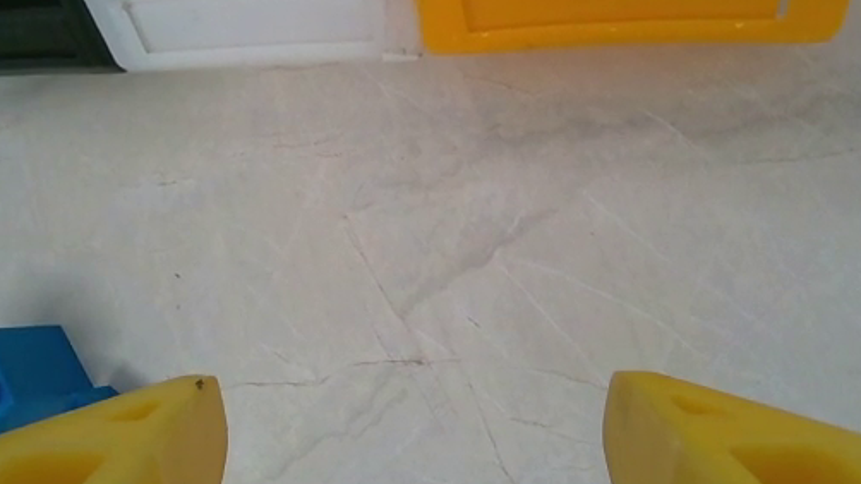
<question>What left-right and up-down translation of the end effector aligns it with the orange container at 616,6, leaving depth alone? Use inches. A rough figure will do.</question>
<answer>2 inches right, then 1 inch up</answer>
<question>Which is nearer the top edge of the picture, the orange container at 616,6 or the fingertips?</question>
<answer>the orange container at 616,6</answer>
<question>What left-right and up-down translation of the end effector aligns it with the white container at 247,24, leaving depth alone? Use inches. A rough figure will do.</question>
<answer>2 inches left, then 0 inches up</answer>
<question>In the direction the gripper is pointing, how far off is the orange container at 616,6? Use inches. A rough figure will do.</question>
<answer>5 inches</answer>
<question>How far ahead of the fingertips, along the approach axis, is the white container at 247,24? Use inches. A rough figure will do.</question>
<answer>6 inches</answer>
